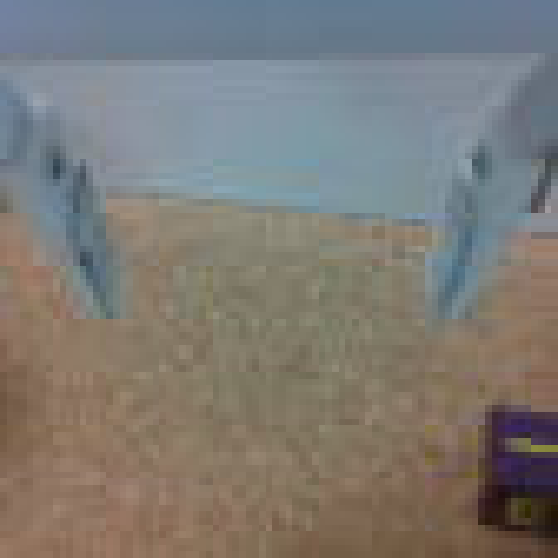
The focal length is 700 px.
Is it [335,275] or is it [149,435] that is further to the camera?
[335,275]

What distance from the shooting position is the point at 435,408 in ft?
1.08

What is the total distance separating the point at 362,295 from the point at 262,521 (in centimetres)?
13.6

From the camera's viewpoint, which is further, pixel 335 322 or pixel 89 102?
pixel 89 102

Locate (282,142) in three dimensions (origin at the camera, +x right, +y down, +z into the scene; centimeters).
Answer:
(-0.2, -8.2, 41.8)

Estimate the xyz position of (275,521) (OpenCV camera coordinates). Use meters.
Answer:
(-0.004, 0.102, 0.296)

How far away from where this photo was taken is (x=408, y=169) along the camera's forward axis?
1.358 feet

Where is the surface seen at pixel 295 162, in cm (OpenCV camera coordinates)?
(0.6, -7.2, 42.5)

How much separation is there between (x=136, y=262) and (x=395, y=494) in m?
0.20

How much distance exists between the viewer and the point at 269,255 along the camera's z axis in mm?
406

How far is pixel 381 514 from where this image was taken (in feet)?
0.97

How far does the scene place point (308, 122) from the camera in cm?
40.7

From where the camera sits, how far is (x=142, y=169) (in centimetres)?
44.8

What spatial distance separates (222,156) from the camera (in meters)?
0.43

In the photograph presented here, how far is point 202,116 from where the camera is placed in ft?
1.37

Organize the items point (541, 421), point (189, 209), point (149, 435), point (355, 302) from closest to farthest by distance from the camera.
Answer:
point (541, 421)
point (149, 435)
point (355, 302)
point (189, 209)

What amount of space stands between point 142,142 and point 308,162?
4.11 inches

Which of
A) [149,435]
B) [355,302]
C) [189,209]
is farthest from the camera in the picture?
[189,209]

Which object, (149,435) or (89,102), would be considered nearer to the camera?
(149,435)

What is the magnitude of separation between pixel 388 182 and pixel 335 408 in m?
0.15

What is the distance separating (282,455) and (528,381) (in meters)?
0.12

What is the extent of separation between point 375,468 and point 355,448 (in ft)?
0.04

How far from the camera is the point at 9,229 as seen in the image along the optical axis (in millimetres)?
437
